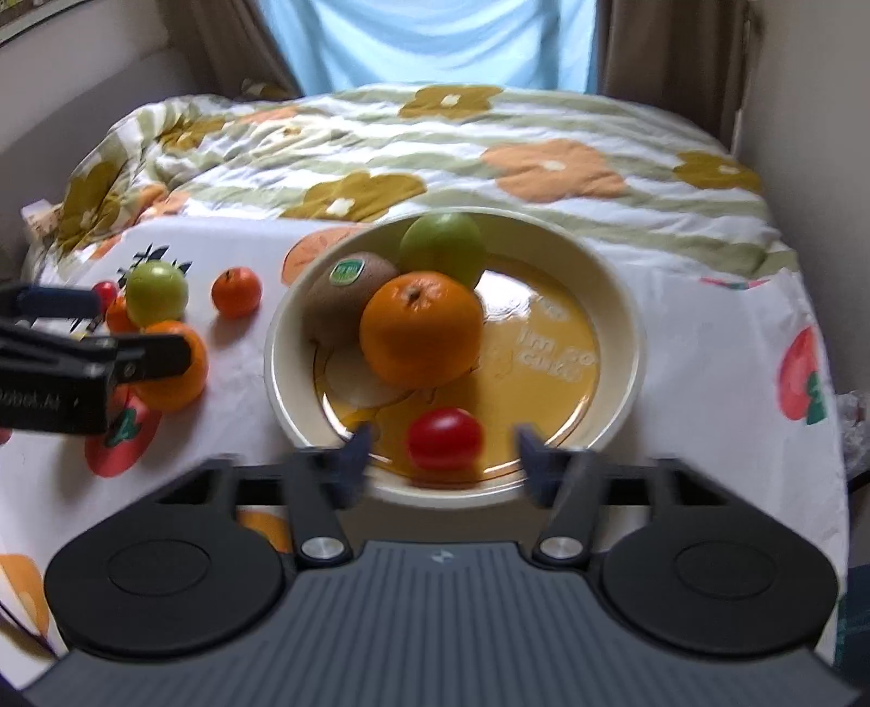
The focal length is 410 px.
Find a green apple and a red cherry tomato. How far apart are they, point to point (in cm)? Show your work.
Green apple: at (445, 244), depth ~ 22.0 cm
Red cherry tomato: at (445, 440), depth ~ 16.6 cm
Difference in the image plane ~ 9.4 cm
Depth difference = 22.0 - 16.6 = 5.4 cm
Distance = sqrt(difference in the image plane**2 + depth difference**2) = sqrt(9.4**2 + 5.4**2) = 10.8 cm
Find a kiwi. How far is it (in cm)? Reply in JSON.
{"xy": [333, 305], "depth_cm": 21.3}
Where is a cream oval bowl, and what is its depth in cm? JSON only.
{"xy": [523, 239], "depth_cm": 26.0}
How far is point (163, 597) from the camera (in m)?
0.037
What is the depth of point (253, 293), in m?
0.263
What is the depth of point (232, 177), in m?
0.888
